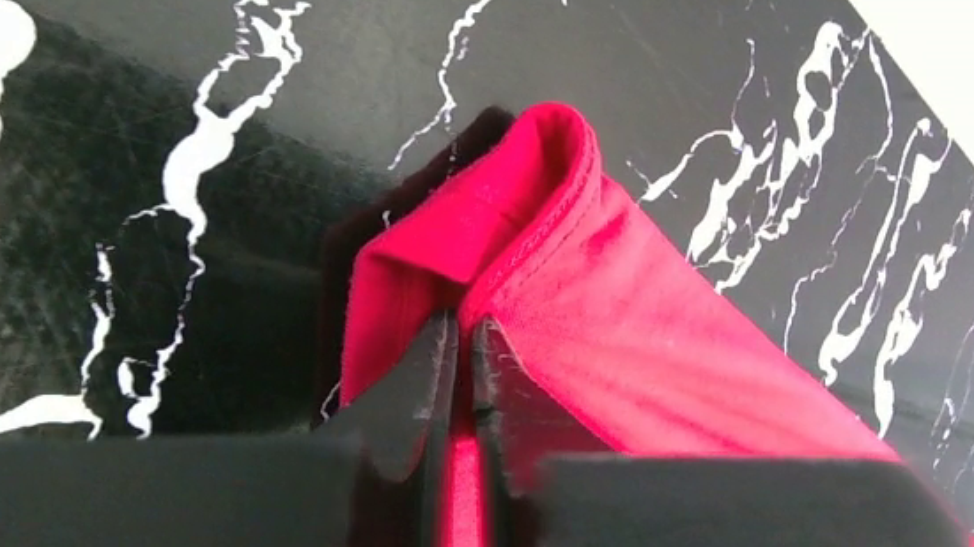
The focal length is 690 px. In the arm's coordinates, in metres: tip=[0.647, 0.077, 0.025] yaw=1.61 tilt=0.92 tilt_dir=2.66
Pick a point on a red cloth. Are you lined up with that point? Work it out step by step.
Red cloth: pixel (533, 243)
Where the gripper would land if it went straight down: (447, 327)
Error right in the image ≈ 0.012 m
Error up in the image ≈ 0.020 m
Image right, in the arm's axes = (cos(yaw), sin(yaw)) = (cos(1.61), sin(1.61)) = (-0.039, 0.999)
Image up, in the arm's axes = (-sin(yaw), cos(yaw)) = (-0.999, -0.039)
Move = error right × image right + error up × image up = 0.012 × (-0.039, 0.999) + 0.020 × (-0.999, -0.039) = (-0.020, 0.011) m
Goal = tip + move = (0.647, 0.077) + (-0.020, 0.011) = (0.627, 0.088) m
Distance to move = √((-0.020)² + 0.011²) = 0.023 m
Lined up (within 0.02 m)? 0.023 ≥ 0.02, so no
